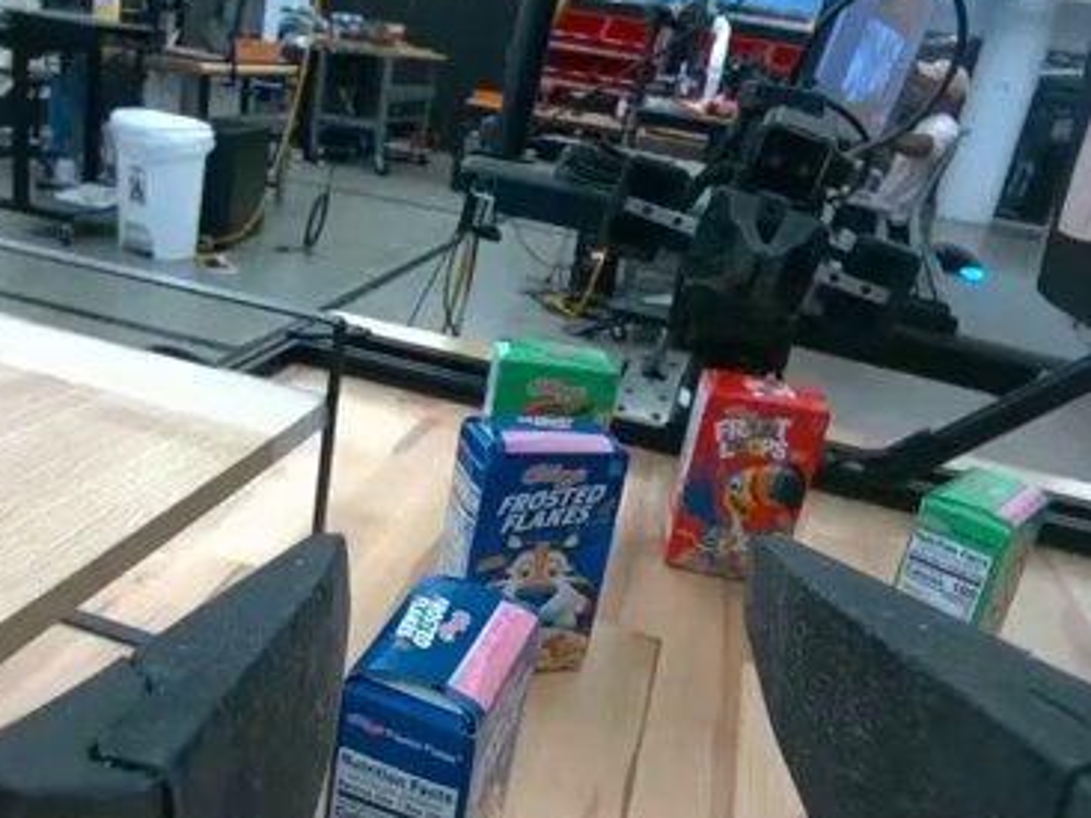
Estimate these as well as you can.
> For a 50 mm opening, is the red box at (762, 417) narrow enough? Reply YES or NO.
NO
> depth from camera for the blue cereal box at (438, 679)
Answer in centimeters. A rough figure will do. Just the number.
26
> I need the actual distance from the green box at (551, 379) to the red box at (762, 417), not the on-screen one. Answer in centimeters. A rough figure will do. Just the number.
13
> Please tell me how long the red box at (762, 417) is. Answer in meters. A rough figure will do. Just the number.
0.13
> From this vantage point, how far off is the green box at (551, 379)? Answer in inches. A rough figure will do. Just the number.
22
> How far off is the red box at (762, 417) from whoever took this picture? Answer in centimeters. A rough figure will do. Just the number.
57
